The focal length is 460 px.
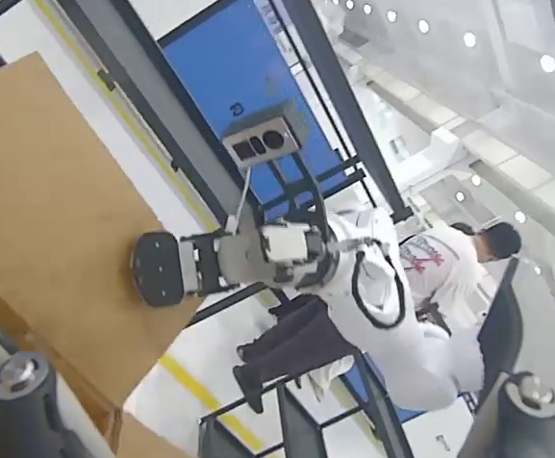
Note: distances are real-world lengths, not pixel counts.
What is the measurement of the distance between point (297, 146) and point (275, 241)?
7.9 centimetres

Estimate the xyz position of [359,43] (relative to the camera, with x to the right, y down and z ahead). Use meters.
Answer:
(1.104, -2.497, 6.240)

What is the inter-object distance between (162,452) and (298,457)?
4.732ft

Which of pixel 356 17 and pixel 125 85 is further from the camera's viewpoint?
pixel 356 17

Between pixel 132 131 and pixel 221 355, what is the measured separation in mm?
1524

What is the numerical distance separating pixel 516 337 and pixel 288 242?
0.814 ft

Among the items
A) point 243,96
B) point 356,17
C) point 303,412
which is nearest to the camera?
point 303,412

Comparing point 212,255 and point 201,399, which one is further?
point 201,399

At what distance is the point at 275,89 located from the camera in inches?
120.06

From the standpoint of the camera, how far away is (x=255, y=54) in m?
2.921

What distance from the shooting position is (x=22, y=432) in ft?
0.231

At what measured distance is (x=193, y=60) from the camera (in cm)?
289.3

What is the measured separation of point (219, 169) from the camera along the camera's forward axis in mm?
1152

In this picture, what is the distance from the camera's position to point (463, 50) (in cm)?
604.4

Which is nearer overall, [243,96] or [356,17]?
[243,96]

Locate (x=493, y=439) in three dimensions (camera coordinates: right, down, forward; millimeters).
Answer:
(36, 35, 74)

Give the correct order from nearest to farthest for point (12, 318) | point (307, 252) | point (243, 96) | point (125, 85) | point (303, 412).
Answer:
1. point (12, 318)
2. point (307, 252)
3. point (125, 85)
4. point (303, 412)
5. point (243, 96)

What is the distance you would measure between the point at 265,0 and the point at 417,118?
12.407 feet

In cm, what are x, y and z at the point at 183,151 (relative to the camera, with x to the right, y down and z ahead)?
(-18.3, -15.0, 90.1)

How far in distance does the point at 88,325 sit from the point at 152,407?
1.521m

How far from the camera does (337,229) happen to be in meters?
0.414

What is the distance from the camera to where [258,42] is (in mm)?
2886

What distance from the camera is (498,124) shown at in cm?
576.7
